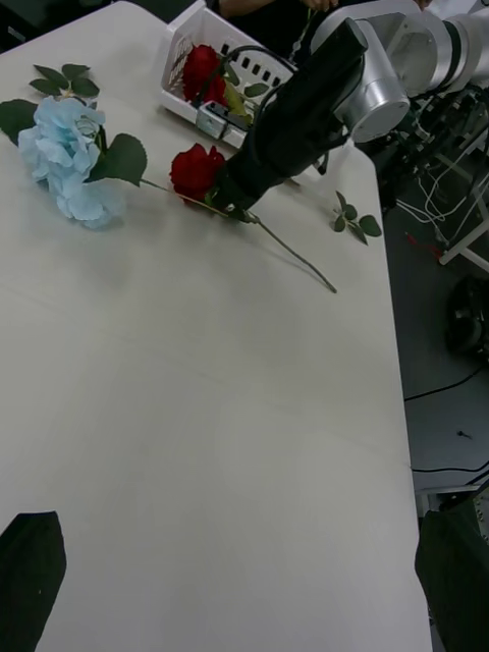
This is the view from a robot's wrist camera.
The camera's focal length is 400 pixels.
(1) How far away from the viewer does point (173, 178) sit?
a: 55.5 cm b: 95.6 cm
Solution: a
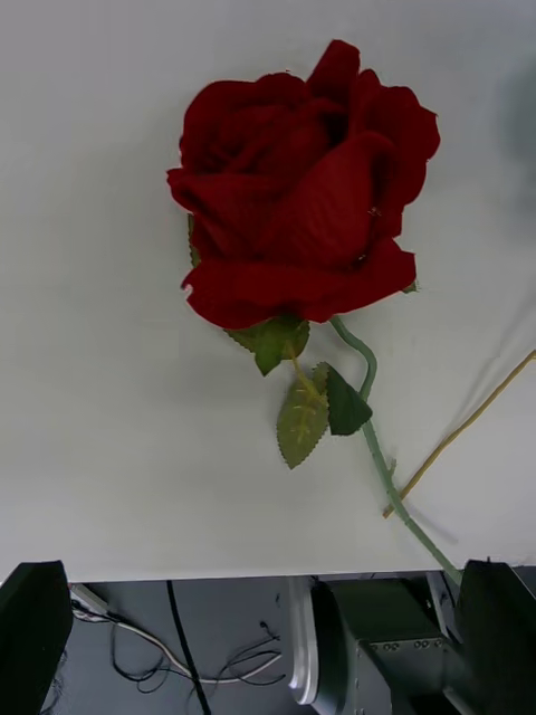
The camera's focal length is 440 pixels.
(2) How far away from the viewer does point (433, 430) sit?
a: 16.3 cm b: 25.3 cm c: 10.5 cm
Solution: b
